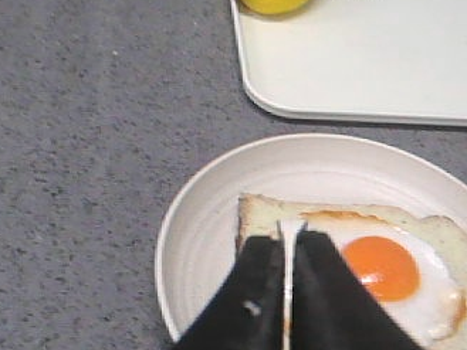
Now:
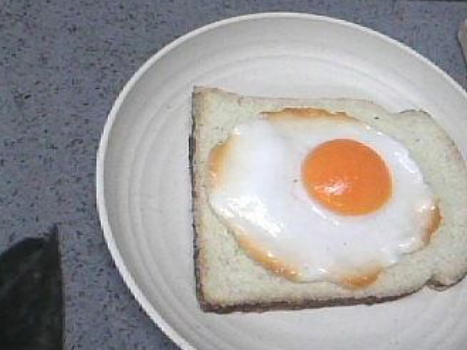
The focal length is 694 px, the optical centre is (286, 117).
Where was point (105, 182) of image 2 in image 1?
[163, 266]
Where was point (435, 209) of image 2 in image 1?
[461, 300]
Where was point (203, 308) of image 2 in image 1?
out of view
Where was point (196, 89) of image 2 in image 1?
[242, 195]
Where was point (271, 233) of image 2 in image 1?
hidden
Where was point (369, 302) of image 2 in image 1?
out of view
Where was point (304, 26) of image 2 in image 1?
[335, 145]
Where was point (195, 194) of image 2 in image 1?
hidden
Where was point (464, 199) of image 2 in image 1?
out of view
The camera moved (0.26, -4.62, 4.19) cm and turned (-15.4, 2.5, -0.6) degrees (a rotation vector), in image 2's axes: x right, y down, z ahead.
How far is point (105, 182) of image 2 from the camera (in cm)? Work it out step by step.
Match in image 1: (163, 266)
Lens distortion: small
With the camera's turn undone = (163, 266) rotated by (15.4, -2.5, 0.6) degrees = (134, 76)
Shift in y = 76 − 182 = -106 px
Pixels from centre = 76 − 117 = -41 px
Depth = (focal length × move down − pixels from centre × move ahead) ÷ shift = (694 × (-4.62) − (-41) × 4.19) ÷ (-106) = (-3206.28 − (-171.79)) ÷ (-106) = -3034.49 ÷ (-106) = 28.6 cm
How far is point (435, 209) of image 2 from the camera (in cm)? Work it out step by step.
Match in image 1: (461, 300)
Lens distortion: small
With the camera's turn undone = (461, 300) rotated by (15.4, -2.5, 0.6) degrees = (423, 110)
Shift in y = 110 − 209 = -99 px
Pixels from centre = 110 − 117 = -7 px
Depth = (focal length × move down − pixels from centre × move ahead) ÷ shift = (694 × (-4.62) − (-7) × 4.19) ÷ (-99) = (-3206.28 − (-29.33)) ÷ (-99) = -3176.95 ÷ (-99) = 32.1 cm
